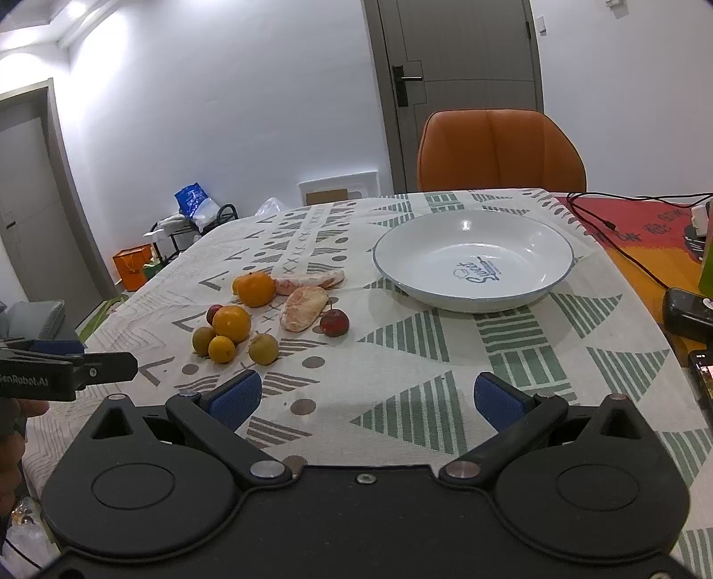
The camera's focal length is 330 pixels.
Q1. Which side of the small yellow fruit near column 221, row 348 would I tap, right or left as seen in the image, to move it closer to the small red fruit near column 335, row 322?
(A) left (B) right
A1. (A) left

Q2. Would turning the camera left swing it away from or toward the white plate near column 473, row 260?
(A) away from (B) toward
A2. (A) away from

Q3. From the camera's view, which side of the small red fruit near column 335, row 322 faces away from the small yellow fruit near column 221, row 348, right or left, so a sideways reach there won't hit the small yellow fruit near column 221, row 348?
(A) left (B) right
A3. (B) right

